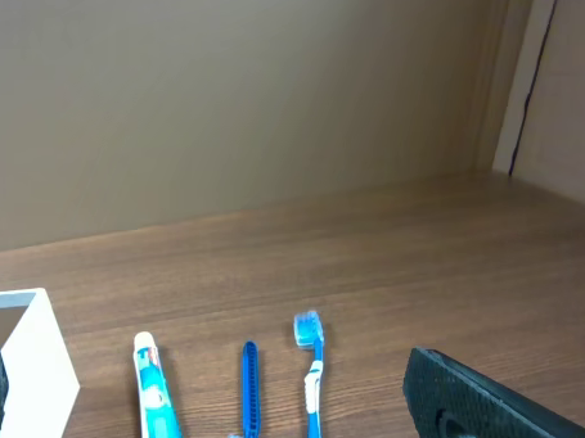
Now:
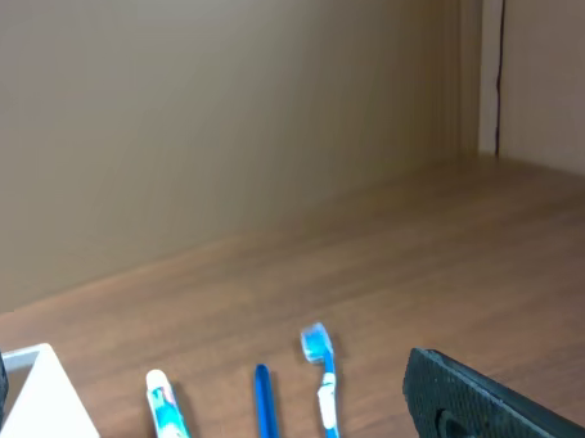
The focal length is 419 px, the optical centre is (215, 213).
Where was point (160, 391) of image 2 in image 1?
[146, 352]
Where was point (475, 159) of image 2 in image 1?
[487, 176]
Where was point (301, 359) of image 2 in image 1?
[291, 342]
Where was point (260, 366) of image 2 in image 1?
[249, 343]
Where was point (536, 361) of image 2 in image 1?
[523, 379]
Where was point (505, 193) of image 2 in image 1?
[514, 213]
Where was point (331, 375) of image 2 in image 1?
[319, 363]
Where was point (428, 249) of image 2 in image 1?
[430, 256]
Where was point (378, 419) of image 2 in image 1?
[360, 411]
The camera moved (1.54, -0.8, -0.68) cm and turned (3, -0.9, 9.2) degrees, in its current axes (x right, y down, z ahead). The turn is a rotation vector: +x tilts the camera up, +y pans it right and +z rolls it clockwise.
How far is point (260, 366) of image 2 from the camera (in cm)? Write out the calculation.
Same point in image 1: (249, 343)
Lens distortion: small
Corrected for the turn = (249, 343) rotated by (-3, 0.9, -9.2) degrees = (279, 360)
Shift in x = 279 - 260 = 19 px
Pixels from centre = 279 - 215 = 64 px
Depth = (focal length * move right - pixels from centre * move ahead) / shift = (419 * 1.54 - 64 * (-0.68)) / 19 = (645.26 - (-43.52)) / 19 = 688.78 / 19 = 36.3 cm
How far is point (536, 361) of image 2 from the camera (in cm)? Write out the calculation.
Same point in image 1: (523, 379)
Lens distortion: small
Corrected for the turn = (523, 379) rotated by (-3, 0.9, -9.2) degrees = (565, 353)
Shift in x = 565 - 536 = 29 px
Pixels from centre = 565 - 215 = 350 px
Depth = (focal length * move right - pixels from centre * move ahead) / shift = (419 * 1.54 - 350 * (-0.68)) / 29 = (645.26 - (-238)) / 29 = 883.26 / 29 = 30.5 cm
